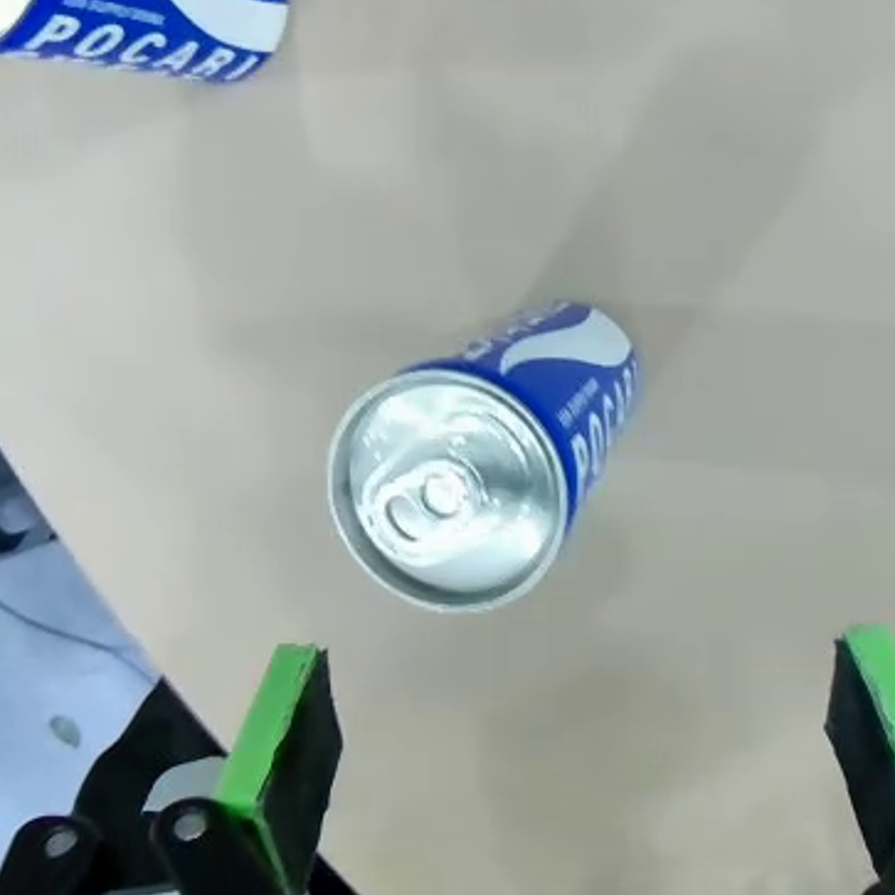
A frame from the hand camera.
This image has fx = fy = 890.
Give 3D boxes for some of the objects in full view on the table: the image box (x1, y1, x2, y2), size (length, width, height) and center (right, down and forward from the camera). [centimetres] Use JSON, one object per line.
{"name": "blue beverage can", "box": [328, 301, 639, 611], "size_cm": [5.4, 5.1, 12.9], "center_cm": [2.1, -0.8, 24.3]}

